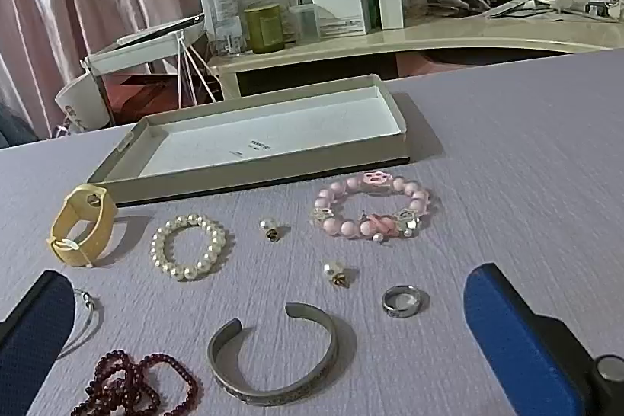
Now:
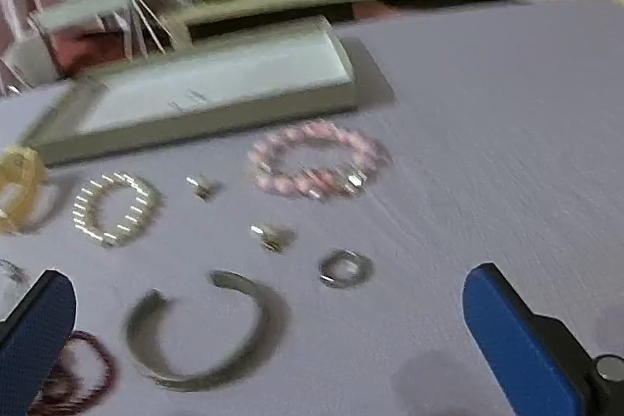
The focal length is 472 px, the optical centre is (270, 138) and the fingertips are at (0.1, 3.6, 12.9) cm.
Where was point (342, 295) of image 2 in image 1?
[404, 324]
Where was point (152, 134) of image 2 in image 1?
[218, 179]
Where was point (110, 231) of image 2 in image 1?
[184, 266]
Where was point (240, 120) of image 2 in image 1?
[302, 169]
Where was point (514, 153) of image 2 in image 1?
[554, 197]
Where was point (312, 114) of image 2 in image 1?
[369, 165]
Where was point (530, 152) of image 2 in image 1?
[569, 195]
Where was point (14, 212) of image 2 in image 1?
[87, 246]
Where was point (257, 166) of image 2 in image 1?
[321, 211]
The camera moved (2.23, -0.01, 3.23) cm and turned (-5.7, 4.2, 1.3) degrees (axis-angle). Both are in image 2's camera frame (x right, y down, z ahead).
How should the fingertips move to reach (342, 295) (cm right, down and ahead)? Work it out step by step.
In image 1: (404, 324)
Lens distortion: too large to triangulate
Depth by eye ≈ 21.4 cm
Right of the camera ≈ 3.4 cm
Down from the camera ≈ 7.5 cm
Offset = (right, down, depth) − fingertips = (3.4, 7.5, 21.4) − (0.1, 3.6, 12.9) = (3.3, 3.9, 8.5) cm
Between the fingers? no
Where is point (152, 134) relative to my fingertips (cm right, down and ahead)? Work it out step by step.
In image 1: (218, 179)
Lens distortion: too large to triangulate
Depth by eye ≈ 37.2 cm
Right of the camera ≈ -9.6 cm
Down from the camera ≈ -0.3 cm
Offset = (right, down, depth) − fingertips = (-9.6, -0.3, 37.2) − (0.1, 3.6, 12.9) = (-9.7, -3.9, 24.3) cm
Between the fingers? no
